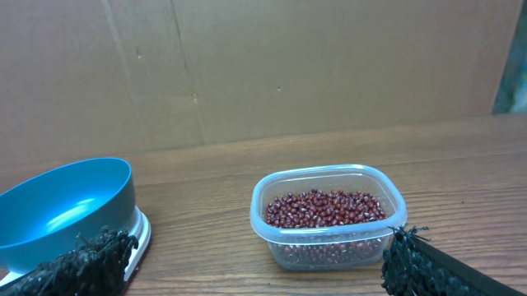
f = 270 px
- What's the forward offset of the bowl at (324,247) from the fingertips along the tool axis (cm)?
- Roughly 12.0 centimetres.
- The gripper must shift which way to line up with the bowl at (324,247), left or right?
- Right.
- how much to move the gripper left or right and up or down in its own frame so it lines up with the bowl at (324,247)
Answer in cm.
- Right: 6.0 centimetres, down: 12.3 centimetres.
